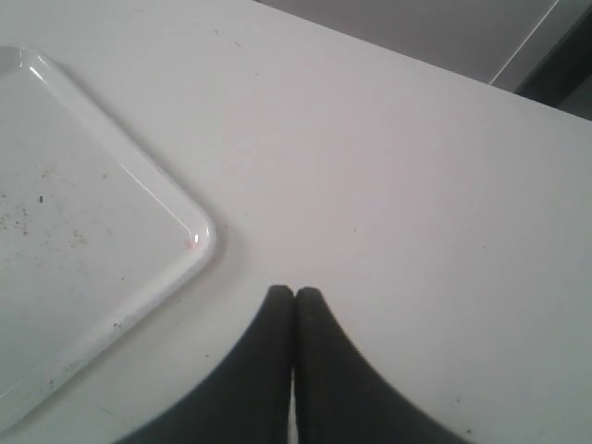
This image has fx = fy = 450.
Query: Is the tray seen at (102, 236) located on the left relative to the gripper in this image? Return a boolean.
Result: True
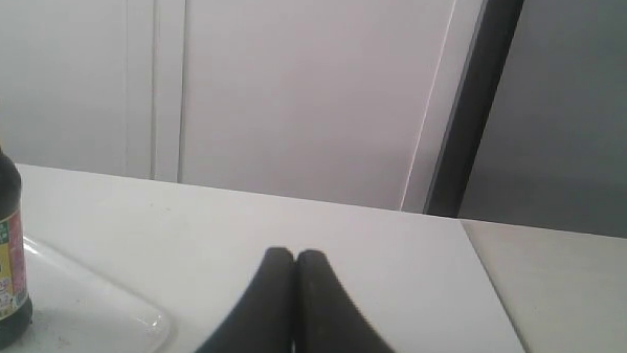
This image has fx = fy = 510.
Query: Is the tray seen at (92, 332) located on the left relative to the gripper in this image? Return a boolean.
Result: True
